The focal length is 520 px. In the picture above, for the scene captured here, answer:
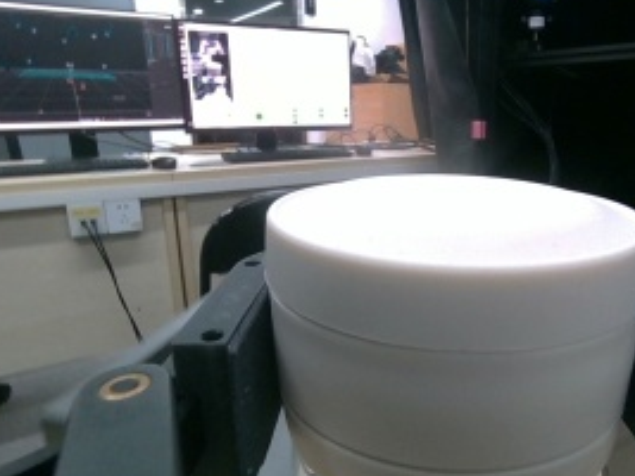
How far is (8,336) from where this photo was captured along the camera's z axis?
1414mm

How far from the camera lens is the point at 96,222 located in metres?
1.413

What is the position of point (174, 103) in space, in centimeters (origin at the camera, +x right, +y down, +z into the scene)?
(-45.1, -43.3, 176.0)

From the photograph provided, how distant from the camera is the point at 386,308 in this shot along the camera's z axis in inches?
2.51

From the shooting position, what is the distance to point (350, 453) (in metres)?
0.074

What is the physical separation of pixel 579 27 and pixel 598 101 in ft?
0.684

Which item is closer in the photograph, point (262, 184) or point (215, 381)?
point (215, 381)

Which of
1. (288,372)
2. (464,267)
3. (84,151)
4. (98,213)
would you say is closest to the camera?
(464,267)

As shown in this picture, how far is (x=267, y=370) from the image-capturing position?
0.087 metres

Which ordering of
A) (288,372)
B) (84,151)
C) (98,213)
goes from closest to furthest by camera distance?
(288,372) → (98,213) → (84,151)

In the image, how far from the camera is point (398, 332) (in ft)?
0.209

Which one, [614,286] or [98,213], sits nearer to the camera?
[614,286]

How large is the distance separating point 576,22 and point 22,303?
1638 millimetres

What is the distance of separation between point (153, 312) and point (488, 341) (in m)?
1.561

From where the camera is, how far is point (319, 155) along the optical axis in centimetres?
185.5

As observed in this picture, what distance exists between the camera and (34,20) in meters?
1.562

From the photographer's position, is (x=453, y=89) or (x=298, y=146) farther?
(x=298, y=146)

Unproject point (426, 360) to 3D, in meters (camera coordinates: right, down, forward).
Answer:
(0.014, 0.015, 0.064)

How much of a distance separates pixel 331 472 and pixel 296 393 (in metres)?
0.013

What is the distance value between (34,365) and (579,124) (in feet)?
5.354

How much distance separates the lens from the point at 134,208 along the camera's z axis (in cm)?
144.5

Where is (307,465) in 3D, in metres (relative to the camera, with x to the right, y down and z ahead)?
(-0.001, 0.037, 0.084)

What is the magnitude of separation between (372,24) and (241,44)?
4.603 ft
